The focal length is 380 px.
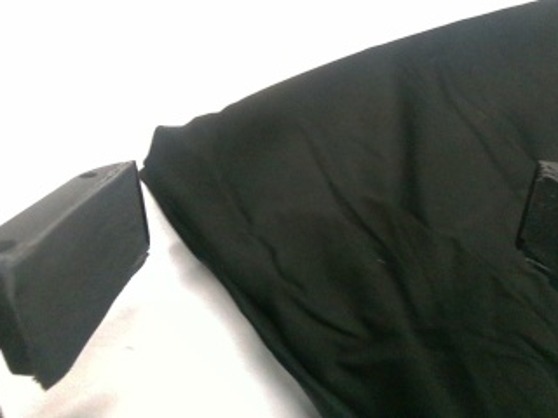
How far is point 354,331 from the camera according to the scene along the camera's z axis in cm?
9.4

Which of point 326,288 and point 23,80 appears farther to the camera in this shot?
point 23,80

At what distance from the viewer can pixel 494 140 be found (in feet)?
0.430

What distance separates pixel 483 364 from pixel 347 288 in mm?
41

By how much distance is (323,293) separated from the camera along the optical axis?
0.098 meters

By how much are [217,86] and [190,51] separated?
2.0cm

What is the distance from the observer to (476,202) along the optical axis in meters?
0.119

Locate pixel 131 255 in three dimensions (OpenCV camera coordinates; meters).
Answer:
(-0.031, 0.010, 0.084)

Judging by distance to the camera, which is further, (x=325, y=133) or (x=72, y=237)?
(x=325, y=133)

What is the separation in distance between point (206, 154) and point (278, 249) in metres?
0.036

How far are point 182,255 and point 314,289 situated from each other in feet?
0.145

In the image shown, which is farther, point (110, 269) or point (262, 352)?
point (262, 352)

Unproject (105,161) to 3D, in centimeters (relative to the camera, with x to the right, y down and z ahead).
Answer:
(-5.7, -1.6, 12.9)

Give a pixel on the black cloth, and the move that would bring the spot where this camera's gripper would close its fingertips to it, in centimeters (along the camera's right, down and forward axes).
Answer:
(391, 235), offset (2.0, 1.2, 0.0)

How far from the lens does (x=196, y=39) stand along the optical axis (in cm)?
15.4

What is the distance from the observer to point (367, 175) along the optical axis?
116mm

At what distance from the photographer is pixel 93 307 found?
0.238ft

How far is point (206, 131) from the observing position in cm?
11.8
